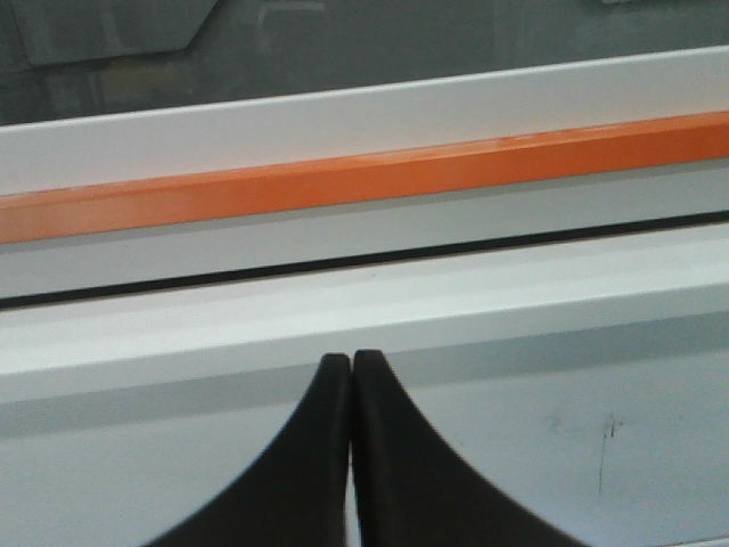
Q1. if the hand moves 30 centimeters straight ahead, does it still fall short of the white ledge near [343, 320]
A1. no

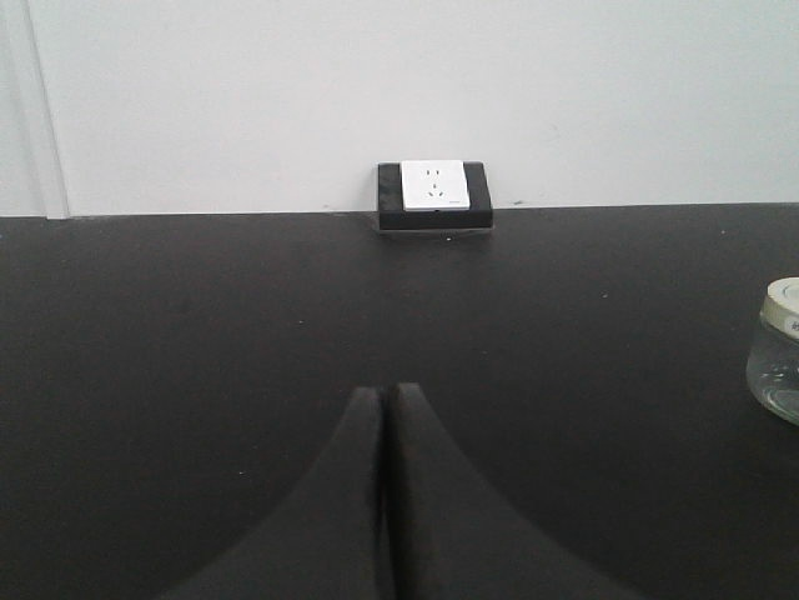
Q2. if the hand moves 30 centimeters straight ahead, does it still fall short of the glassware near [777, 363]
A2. no

